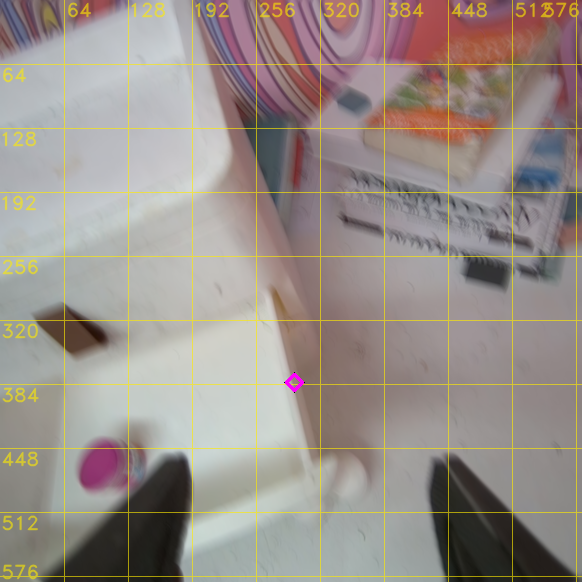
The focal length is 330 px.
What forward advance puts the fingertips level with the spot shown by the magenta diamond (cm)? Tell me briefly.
Estimated 11.6 centimeters.
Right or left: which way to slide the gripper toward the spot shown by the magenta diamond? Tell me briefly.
Going by the photo, left.
